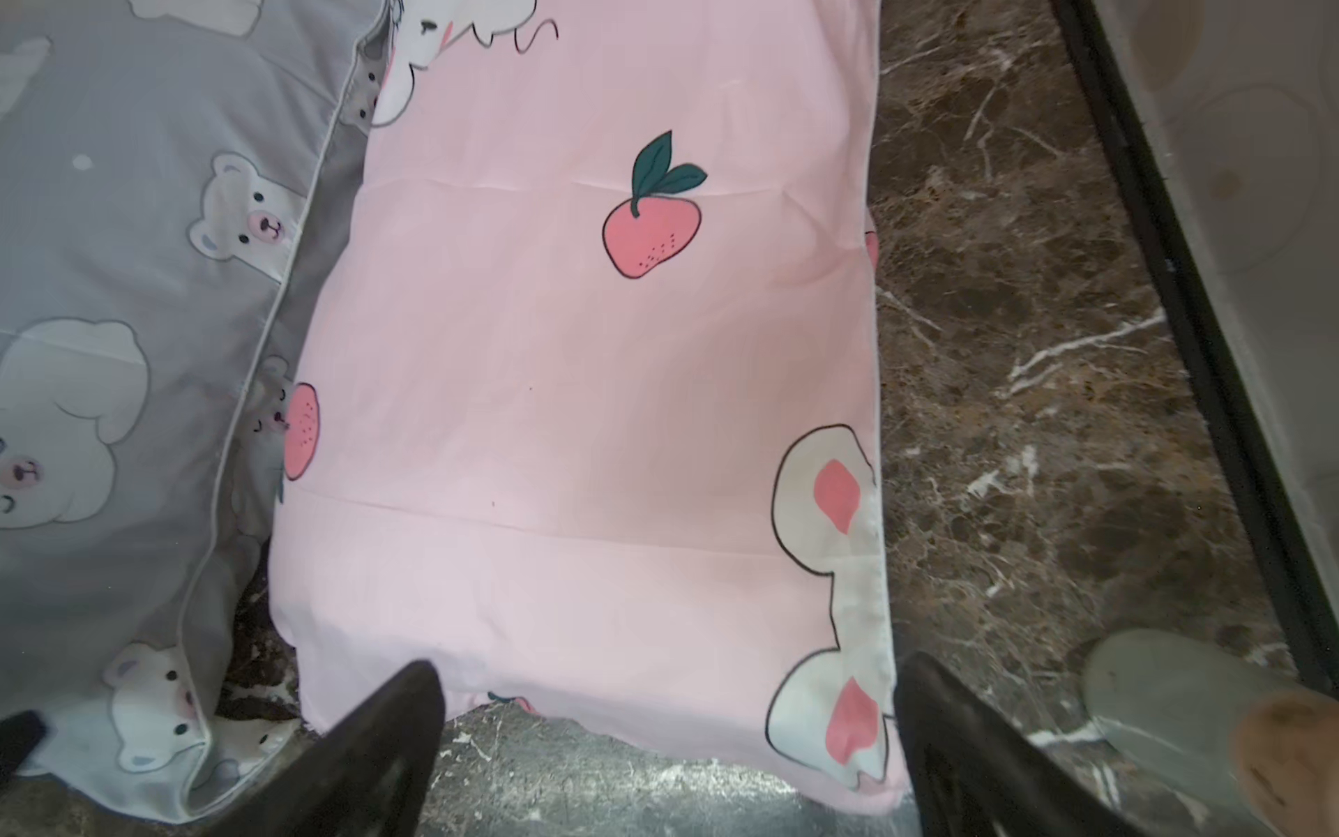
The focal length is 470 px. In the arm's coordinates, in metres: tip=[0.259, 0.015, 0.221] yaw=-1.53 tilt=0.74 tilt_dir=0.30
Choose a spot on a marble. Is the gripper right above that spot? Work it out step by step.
Marble: pixel (1062, 515)
Going straight down, the gripper lands at: (745, 589)
Error right in the picture: about 0.183 m
Error up in the picture: about 0.042 m
Picture right, in the arm's axes = (cos(yaw), sin(yaw)) = (cos(-1.53), sin(-1.53)) = (0.041, -0.999)
Picture up, in the arm's axes = (-sin(yaw), cos(yaw)) = (0.999, 0.041)
Move = error right * picture right + error up * picture up = 0.183 * (0.041, -0.999) + 0.042 * (0.999, 0.041) = (0.049, -0.181) m
New position = tip + move = (0.259, 0.015) + (0.049, -0.181) = (0.308, -0.166) m
Distance to move = sqrt(0.049^2 + (-0.181)^2) = 0.188 m
Lined up (within 0.02 m)? 0.188 >= 0.02, so no
